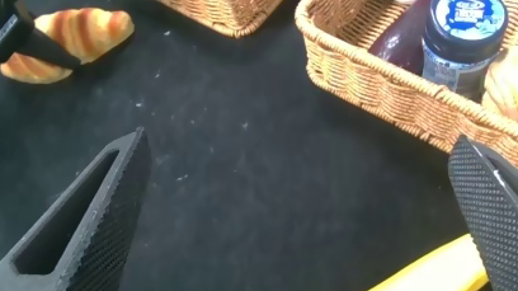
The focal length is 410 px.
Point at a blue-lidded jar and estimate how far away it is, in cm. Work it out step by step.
Position in the image: (467, 18)
Edge pixels: (425, 26), (498, 51)
Size in pixels = sqrt((498 - 425)^2 + (51 - 26)^2) = 77 px
Actual size: about 4.8 cm
Distance from the camera = focal length * actual size / size in pixels = 410 * 4.8 / 77 = 25.6 cm
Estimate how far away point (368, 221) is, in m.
0.311
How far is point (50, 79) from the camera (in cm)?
45.2
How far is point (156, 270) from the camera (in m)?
0.336
